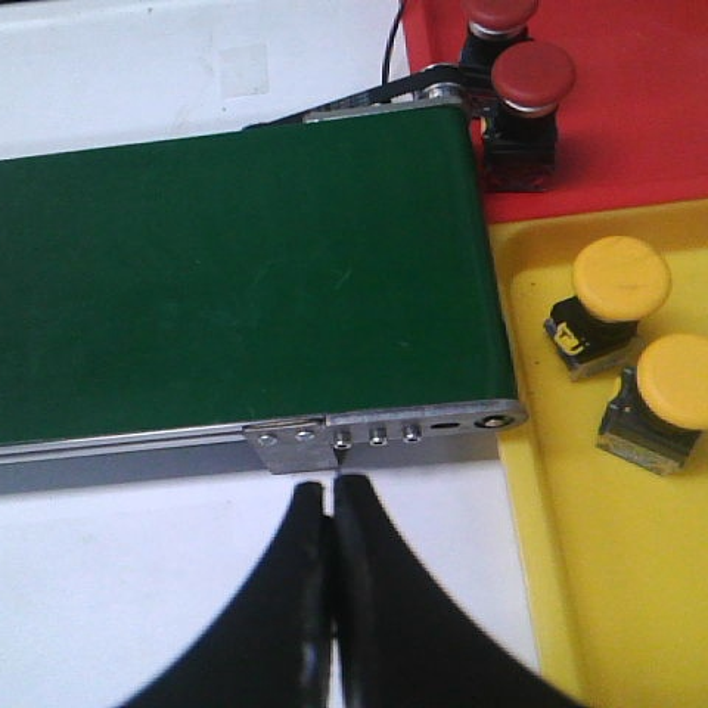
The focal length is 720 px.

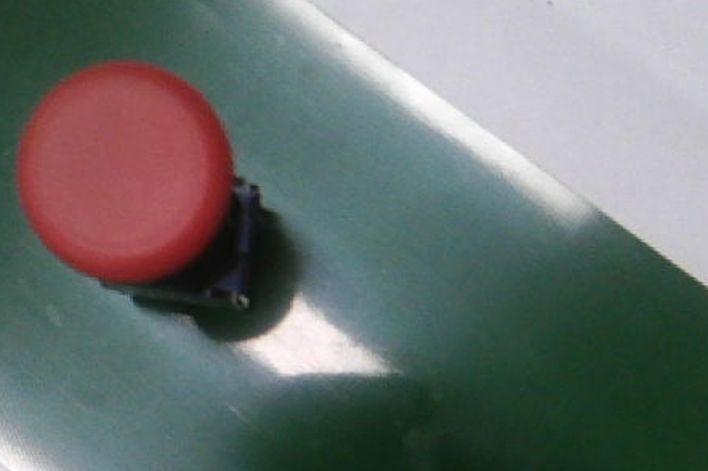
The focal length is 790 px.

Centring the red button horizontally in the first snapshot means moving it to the left.
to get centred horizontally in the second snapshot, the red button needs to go right.
